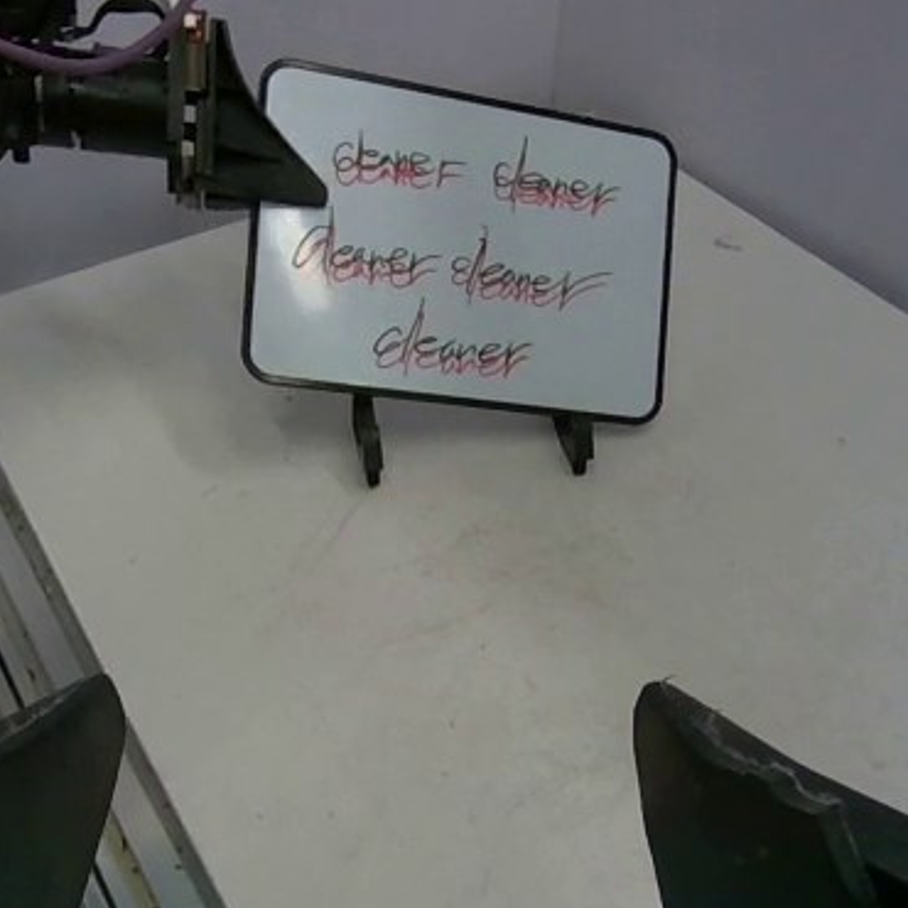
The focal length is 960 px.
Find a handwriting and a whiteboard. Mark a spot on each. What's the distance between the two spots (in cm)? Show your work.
Handwriting: at (403, 352), depth ≈ 64.2 cm
Whiteboard: at (484, 253), depth ≈ 65.8 cm
Difference in the image plane ≈ 9.1 cm
Depth difference = 65.8 − 64.2 = 1.6 cm
Distance = √(difference in the image plane² + depth difference²) = √(9.1² + 1.6²) = 9.2 cm
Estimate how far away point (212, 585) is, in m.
0.613
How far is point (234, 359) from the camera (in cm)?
75.9
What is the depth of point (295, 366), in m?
0.624
